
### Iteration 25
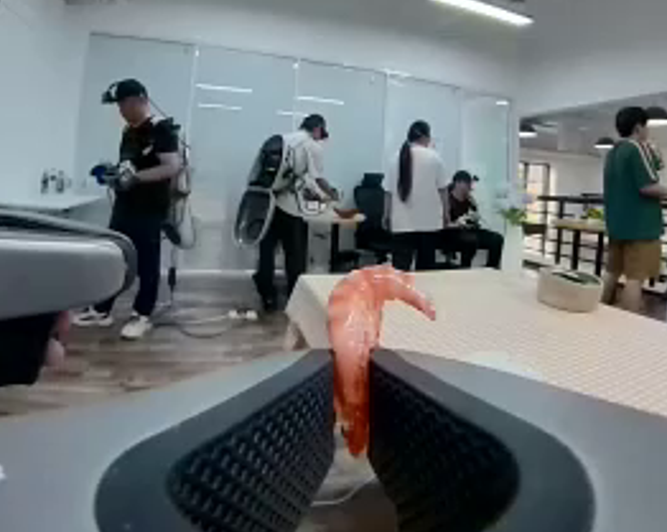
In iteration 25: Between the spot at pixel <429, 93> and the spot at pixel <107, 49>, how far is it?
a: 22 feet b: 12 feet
b

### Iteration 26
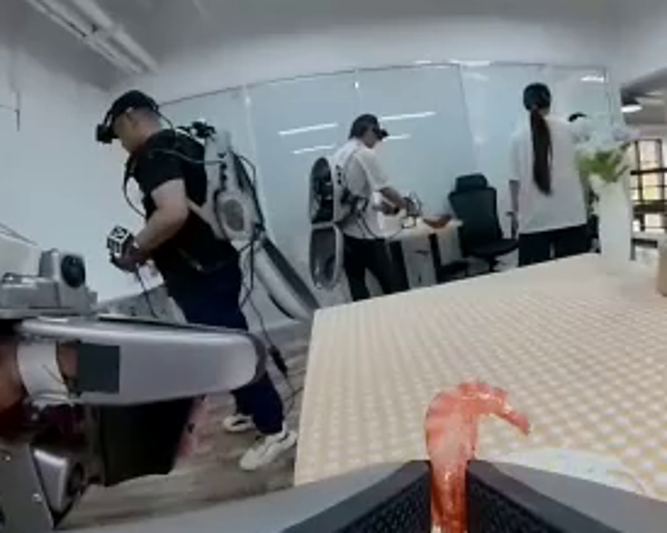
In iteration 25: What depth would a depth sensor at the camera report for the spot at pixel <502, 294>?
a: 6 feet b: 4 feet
b
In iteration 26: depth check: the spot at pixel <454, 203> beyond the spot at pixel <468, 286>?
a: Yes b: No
a
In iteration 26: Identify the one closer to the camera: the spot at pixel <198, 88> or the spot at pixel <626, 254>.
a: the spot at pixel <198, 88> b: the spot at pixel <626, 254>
b
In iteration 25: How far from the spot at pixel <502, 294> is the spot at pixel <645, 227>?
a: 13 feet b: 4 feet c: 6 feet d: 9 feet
c
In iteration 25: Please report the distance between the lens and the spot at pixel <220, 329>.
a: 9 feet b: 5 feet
a
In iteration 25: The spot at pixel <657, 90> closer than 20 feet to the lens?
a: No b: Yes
b
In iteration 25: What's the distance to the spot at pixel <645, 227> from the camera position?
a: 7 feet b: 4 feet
a
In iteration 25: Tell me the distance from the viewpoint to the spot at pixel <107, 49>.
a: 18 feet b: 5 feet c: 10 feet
c
